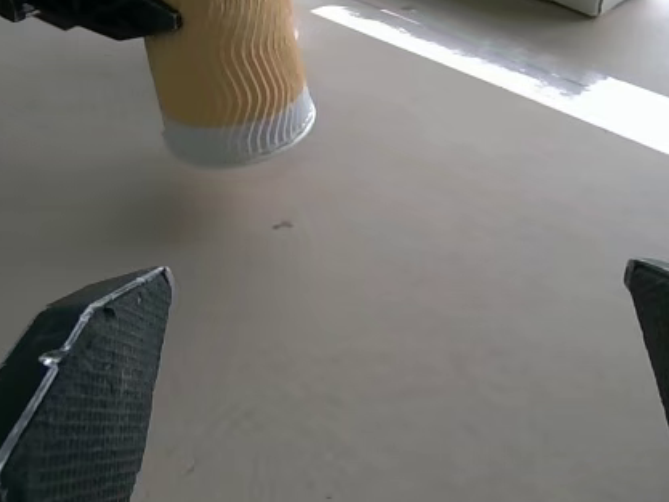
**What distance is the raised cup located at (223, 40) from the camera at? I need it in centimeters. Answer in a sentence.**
Seen from the camera, the raised cup located at (223, 40) lies at a depth of 26.0 cm.

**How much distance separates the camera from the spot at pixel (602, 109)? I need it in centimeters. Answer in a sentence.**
The spot at pixel (602, 109) is at a depth of 33.8 cm.

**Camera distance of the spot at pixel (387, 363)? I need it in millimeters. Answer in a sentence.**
The spot at pixel (387, 363) lies at roughly 224 mm from the camera.

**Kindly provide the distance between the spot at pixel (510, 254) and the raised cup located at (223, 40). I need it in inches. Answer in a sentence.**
A straight line from the spot at pixel (510, 254) to the raised cup located at (223, 40) would be 5.9 in long.

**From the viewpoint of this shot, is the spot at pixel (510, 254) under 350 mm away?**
yep

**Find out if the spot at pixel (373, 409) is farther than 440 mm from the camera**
nope

